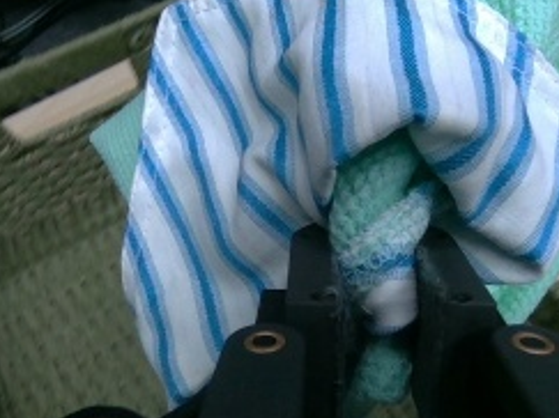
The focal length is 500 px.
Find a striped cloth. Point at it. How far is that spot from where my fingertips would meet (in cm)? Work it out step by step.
Where the fingertips would meet: at (369, 260), depth ≈ 11.2 cm
Striped cloth: at (325, 53), depth ≈ 8.3 cm
Ahead = object depth − fingertip depth = 8.3 − 11.2 = -2.9 cm
Right of the fingertips ≈ -1.0 cm
Down from the fingertips ≈ -3.6 cm
Straight-line distance = √(ahead² + right² + down²) = √((-2.9)² + (-1.0)² + (-3.6)²) = 4.7 cm
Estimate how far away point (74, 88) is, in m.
0.411
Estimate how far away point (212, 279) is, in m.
0.114
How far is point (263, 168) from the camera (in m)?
0.103
